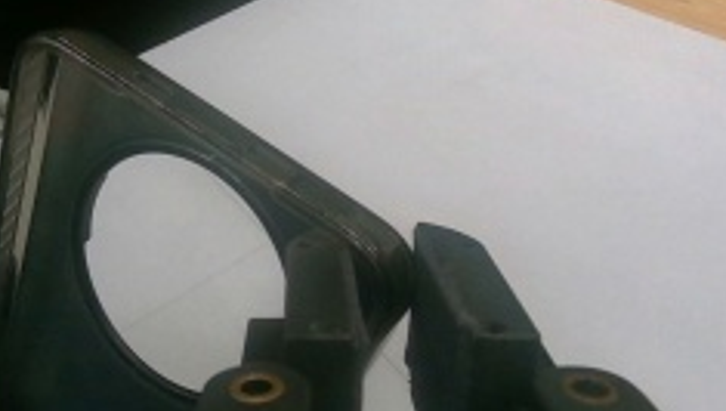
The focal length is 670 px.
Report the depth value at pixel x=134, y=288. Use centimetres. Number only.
34.4

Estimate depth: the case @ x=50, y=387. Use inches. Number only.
5.5

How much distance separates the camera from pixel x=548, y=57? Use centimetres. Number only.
44.3

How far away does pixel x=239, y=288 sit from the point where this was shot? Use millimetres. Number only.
335

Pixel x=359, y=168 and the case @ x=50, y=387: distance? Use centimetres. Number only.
26.5

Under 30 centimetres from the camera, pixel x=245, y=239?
No.

